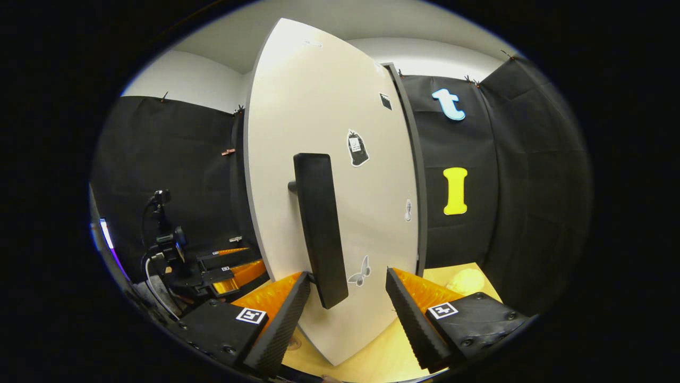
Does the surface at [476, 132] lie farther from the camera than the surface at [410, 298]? Yes
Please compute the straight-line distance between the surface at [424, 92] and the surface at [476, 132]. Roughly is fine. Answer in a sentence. That's roughly 16 inches.
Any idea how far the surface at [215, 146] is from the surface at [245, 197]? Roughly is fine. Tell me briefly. Around 19 inches, point to point.
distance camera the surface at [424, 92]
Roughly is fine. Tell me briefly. Close to 30 inches.
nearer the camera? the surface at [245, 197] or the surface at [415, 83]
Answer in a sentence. The surface at [415, 83] is closest.
